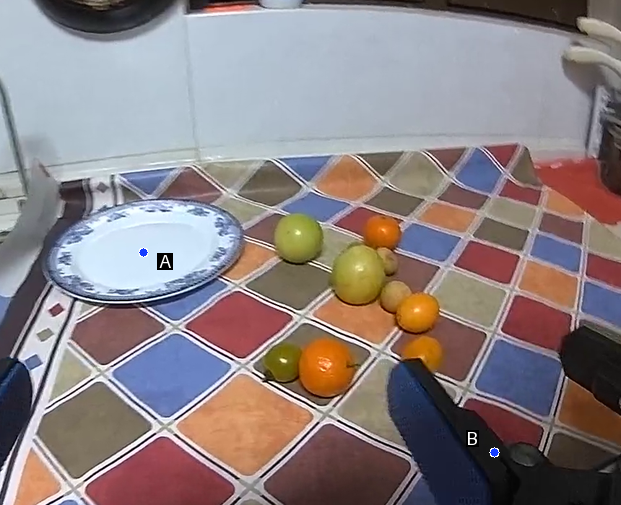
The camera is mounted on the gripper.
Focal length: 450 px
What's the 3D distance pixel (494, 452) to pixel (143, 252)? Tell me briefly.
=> Roughly 44.6 centimetres.
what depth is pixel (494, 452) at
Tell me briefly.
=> 7.6 centimetres, roughly.
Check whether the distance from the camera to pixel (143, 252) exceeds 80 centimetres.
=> No
